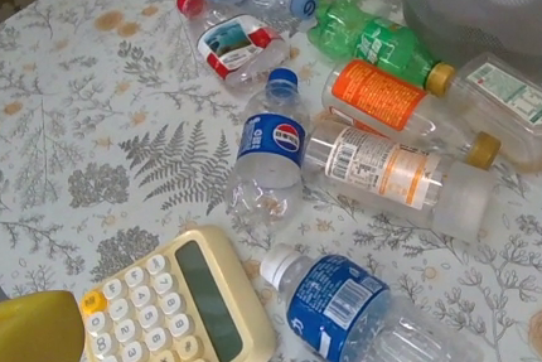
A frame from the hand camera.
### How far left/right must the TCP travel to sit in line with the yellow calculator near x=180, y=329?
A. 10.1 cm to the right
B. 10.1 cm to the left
B.

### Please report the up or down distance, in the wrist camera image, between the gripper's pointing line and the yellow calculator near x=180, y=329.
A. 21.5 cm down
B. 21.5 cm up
A.

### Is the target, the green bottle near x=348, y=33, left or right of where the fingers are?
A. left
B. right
B.

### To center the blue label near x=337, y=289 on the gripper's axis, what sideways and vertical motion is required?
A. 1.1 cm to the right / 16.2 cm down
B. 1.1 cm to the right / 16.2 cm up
A.

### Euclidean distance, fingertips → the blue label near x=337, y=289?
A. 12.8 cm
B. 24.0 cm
B.

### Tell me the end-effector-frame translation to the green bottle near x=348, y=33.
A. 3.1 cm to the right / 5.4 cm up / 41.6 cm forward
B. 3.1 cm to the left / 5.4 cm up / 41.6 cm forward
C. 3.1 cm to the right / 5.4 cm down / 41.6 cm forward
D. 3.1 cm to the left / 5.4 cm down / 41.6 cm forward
C.

